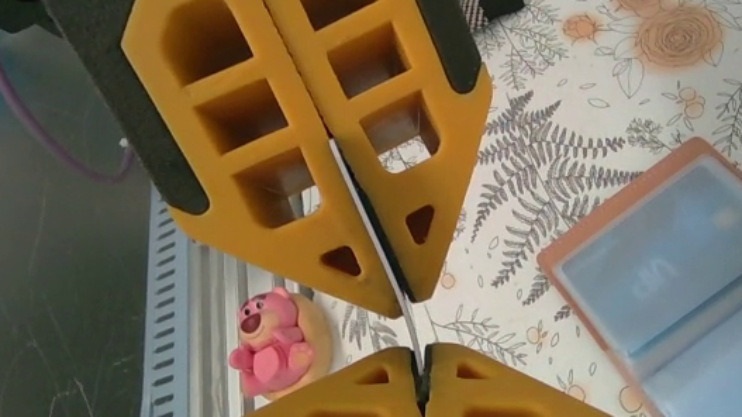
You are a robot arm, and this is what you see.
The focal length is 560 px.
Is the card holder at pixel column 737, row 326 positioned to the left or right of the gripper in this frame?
Right, no doubt.
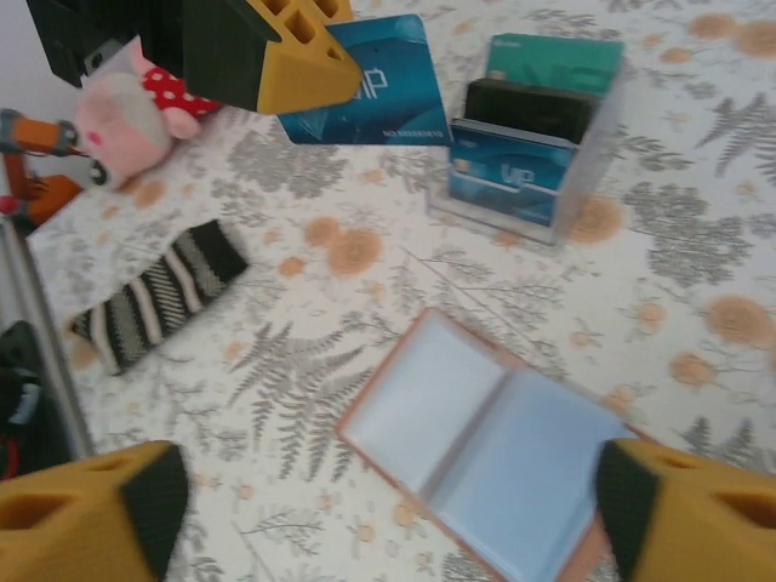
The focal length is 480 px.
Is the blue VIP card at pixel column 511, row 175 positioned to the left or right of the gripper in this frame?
Right, no doubt.
